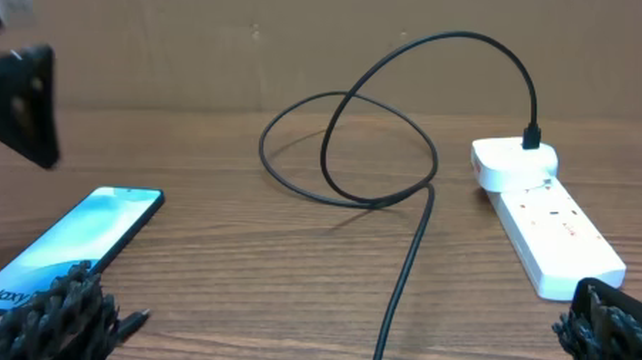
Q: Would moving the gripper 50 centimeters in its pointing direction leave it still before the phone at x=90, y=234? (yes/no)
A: no
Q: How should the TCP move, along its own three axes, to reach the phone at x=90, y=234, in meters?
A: left: 0.222 meters, down: 0.173 meters, forward: 0.248 meters
